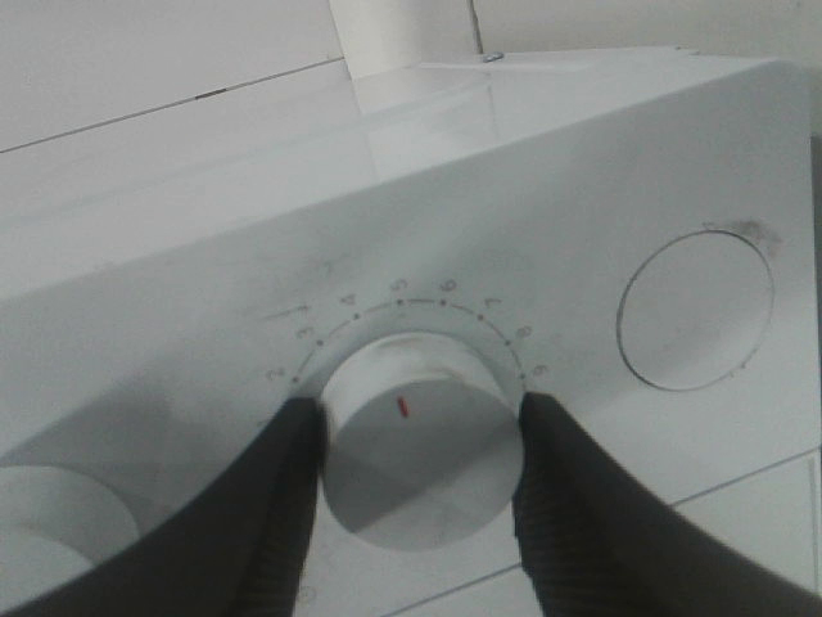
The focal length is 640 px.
What is the separation between the fingertips and the dial at (419, 444) (centimeters)?
1.2 cm
